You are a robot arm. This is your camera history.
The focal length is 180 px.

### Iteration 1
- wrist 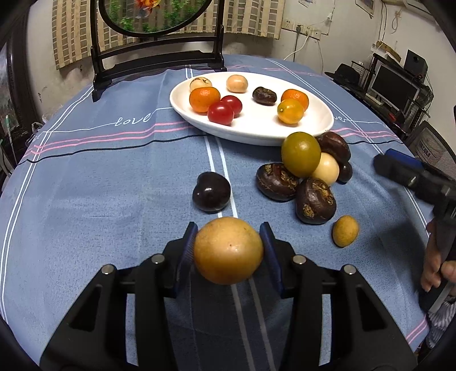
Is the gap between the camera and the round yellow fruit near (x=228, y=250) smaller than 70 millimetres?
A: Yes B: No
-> B
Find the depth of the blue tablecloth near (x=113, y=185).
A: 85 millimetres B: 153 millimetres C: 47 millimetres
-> B

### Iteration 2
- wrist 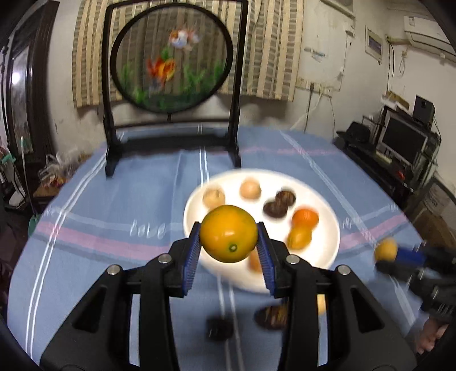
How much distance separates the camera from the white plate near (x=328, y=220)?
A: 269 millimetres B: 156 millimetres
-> A
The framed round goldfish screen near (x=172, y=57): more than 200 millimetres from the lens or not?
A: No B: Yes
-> B
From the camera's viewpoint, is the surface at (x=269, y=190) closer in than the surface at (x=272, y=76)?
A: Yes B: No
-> A
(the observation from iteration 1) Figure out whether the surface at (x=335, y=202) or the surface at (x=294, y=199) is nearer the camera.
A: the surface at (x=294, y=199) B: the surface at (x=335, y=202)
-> B
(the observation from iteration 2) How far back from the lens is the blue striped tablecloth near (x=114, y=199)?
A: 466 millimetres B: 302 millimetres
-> B
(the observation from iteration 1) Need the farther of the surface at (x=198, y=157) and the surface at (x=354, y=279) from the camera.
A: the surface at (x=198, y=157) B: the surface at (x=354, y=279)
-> A
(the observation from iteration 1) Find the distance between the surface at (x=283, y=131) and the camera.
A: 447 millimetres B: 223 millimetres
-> B
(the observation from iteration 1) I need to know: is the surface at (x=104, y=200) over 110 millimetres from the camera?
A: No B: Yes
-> B
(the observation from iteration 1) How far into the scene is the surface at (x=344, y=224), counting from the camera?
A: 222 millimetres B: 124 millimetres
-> B
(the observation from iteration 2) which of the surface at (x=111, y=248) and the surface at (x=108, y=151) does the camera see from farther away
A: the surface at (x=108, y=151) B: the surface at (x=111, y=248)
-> A
